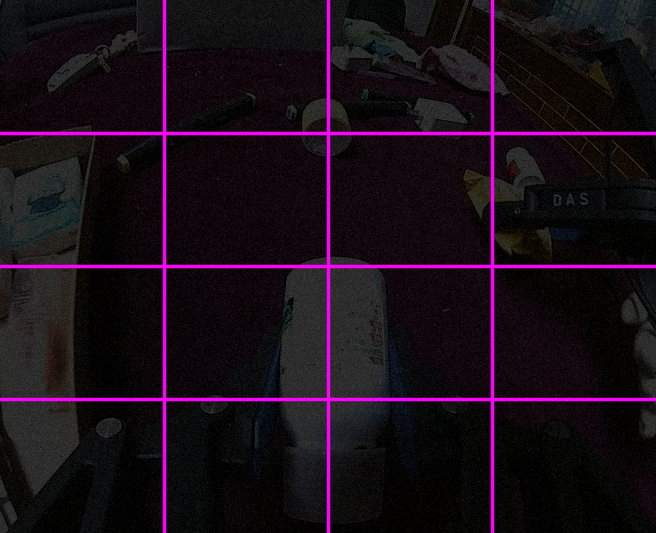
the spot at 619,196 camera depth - 0.119 meters
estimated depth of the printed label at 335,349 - 0.093 meters
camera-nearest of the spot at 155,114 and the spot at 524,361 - The spot at 524,361
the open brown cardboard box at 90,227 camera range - 0.175 meters
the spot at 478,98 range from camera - 0.469 meters
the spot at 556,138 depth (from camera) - 0.439 meters
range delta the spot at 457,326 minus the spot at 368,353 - 0.109 meters
